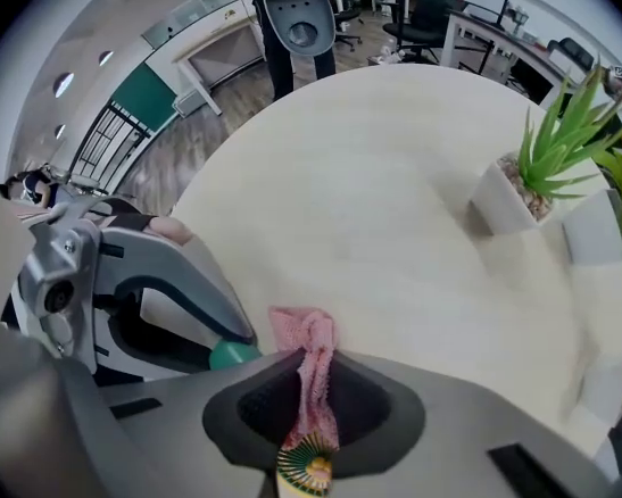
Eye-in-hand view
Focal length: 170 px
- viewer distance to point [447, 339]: 0.097 metres
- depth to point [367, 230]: 0.132 metres
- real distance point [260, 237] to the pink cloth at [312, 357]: 0.109 metres
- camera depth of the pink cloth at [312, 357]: 0.091 metres
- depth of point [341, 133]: 0.165 metres
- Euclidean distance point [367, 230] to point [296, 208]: 0.065 metres
